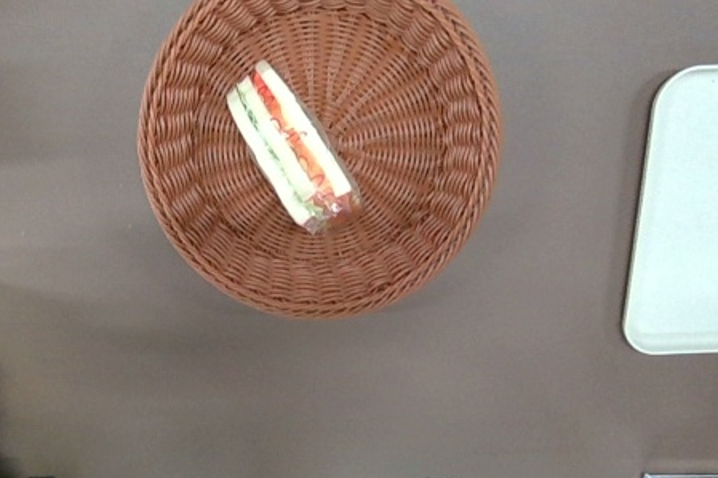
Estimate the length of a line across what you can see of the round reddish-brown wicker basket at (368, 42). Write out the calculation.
Physical size: about 28.8 cm
Edges: (170, 34), (469, 233)
Apparent size = sqrt((469 - 170)^2 + (233 - 34)^2) = 359 px
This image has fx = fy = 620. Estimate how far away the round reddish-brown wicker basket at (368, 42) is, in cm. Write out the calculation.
Depth = focal length * physical size / apparent size = 620 * 28.8 / 359 = 49.7 cm
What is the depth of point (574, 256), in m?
0.581
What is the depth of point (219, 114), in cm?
53.7
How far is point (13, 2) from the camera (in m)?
0.524
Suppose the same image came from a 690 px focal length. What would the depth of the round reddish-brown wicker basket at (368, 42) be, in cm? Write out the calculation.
Depth = focal length * physical size / apparent size = 690 * 28.8 / 359 = 55.4 cm
